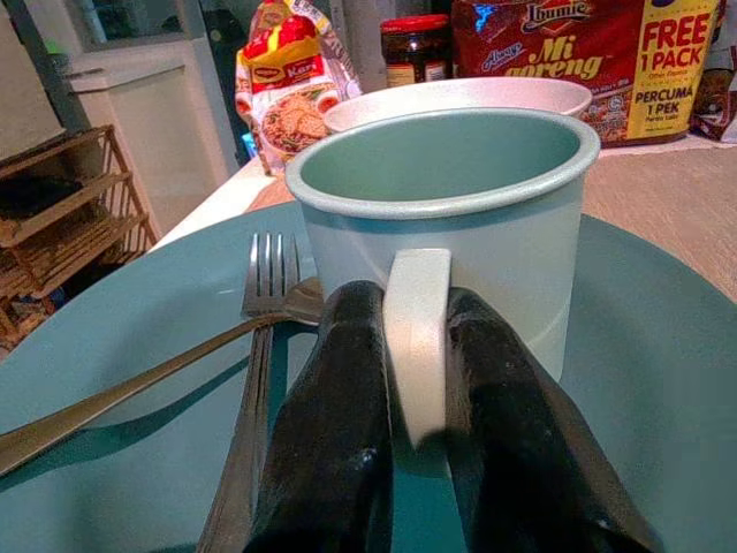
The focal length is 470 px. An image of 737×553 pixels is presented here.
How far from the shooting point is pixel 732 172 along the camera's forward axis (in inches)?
11.31

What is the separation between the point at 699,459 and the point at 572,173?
0.071m

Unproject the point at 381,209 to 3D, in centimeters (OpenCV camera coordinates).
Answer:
(0.3, -1.3, 10.0)

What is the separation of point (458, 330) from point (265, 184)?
13.48 inches

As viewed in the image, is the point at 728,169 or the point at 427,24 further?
the point at 427,24

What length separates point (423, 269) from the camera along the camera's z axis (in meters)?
0.097

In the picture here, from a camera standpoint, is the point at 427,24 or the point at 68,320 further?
the point at 427,24

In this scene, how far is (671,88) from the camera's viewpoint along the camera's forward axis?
0.334m

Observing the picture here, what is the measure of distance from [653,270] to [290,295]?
13.8cm

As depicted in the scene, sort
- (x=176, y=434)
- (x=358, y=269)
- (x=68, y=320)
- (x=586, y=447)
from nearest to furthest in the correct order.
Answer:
(x=586, y=447) → (x=358, y=269) → (x=176, y=434) → (x=68, y=320)

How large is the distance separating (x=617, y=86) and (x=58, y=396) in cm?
38.5

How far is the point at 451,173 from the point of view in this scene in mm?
172

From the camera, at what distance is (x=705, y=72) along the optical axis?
1.127 ft

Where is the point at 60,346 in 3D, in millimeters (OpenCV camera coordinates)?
(-114, 28, 172)

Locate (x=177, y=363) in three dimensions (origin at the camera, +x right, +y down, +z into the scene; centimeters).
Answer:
(-6.2, 3.0, 15.2)

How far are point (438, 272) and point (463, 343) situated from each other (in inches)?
0.99

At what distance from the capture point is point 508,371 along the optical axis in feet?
0.219

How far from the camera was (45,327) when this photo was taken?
0.175m

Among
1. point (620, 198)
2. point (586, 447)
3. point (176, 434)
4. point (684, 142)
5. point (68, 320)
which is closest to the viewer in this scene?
point (586, 447)

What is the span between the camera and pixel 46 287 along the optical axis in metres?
1.273

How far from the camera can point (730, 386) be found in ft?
0.376

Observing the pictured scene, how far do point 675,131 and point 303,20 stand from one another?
0.298 meters

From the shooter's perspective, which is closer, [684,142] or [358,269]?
[358,269]
